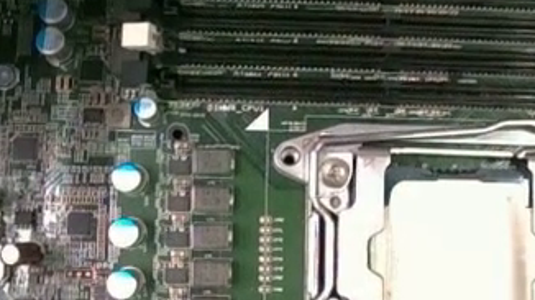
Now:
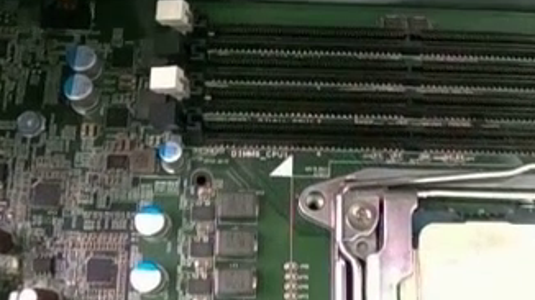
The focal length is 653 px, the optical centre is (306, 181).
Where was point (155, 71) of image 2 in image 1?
[127, 27]
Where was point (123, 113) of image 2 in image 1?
[98, 66]
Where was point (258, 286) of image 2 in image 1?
[234, 239]
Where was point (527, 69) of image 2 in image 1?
[508, 21]
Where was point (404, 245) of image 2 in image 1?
[376, 201]
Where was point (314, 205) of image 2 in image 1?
[289, 160]
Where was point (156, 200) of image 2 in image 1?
[133, 155]
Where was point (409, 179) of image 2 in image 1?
[384, 135]
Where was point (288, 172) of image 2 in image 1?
[264, 126]
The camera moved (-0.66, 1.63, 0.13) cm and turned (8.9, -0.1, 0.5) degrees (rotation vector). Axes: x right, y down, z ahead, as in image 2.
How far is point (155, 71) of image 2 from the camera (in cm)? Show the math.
Same point in image 1: (127, 27)
Lens distortion: small
Corrected for the turn = (127, 27) rotated by (-8.9, 0.1, -0.5) degrees = (132, 133)
Disparity in y = 133 − 71 = 62 px
Pixels from centre = 133 − 181 = -48 px
Depth = (focal length × move down − pixels from centre × move ahead) ÷ disparity = (653 × 1.63 − (-48) × 0.13) ÷ 62 = (1064.39 − (-6.24)) ÷ 62 = 1070.63 ÷ 62 = 17.3 cm
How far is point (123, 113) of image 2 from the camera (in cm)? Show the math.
Same point in image 1: (98, 66)
Lens distortion: small
Corrected for the turn = (98, 66) rotated by (-8.9, 0.1, -0.5) degrees = (102, 170)
Disparity in y = 170 − 113 = 57 px
Pixels from centre = 170 − 181 = -11 px
Depth = (focal length × move down − pixels from centre × move ahead) ÷ disparity = (653 × 1.63 − (-11) × 0.13) ÷ 57 = (1064.39 − (-1.43)) ÷ 57 = 1065.82 ÷ 57 = 18.7 cm
